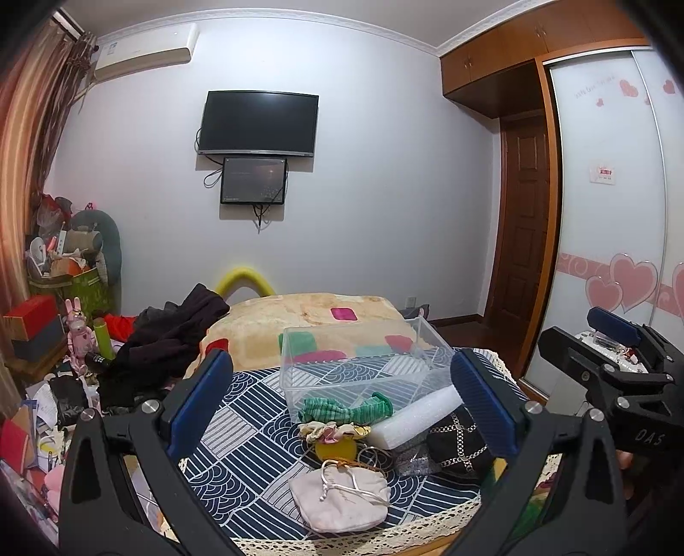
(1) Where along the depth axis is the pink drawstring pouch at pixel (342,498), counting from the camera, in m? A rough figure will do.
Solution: 0.18 m
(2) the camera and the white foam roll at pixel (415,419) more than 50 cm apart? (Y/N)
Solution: N
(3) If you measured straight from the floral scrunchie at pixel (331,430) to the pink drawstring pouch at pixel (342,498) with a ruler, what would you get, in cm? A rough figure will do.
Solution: 8 cm
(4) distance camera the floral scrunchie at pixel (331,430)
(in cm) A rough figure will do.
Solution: 25 cm
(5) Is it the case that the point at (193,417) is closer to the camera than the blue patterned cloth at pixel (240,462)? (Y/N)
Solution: Y
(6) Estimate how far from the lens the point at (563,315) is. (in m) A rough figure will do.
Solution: 1.00 m
